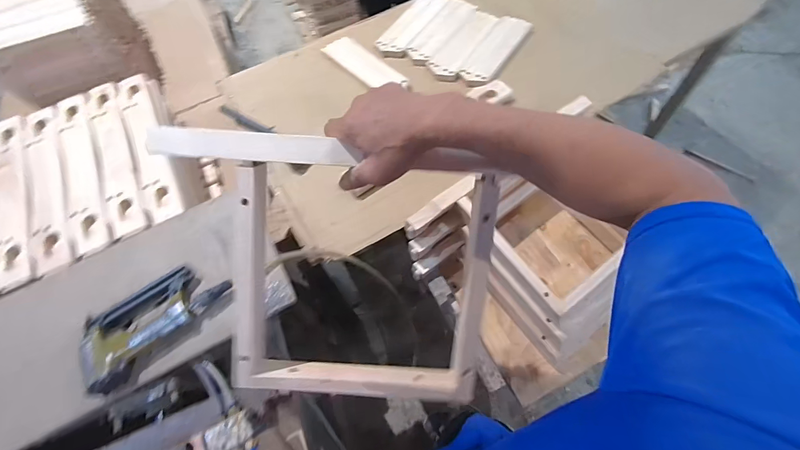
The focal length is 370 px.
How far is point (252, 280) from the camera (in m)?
0.414
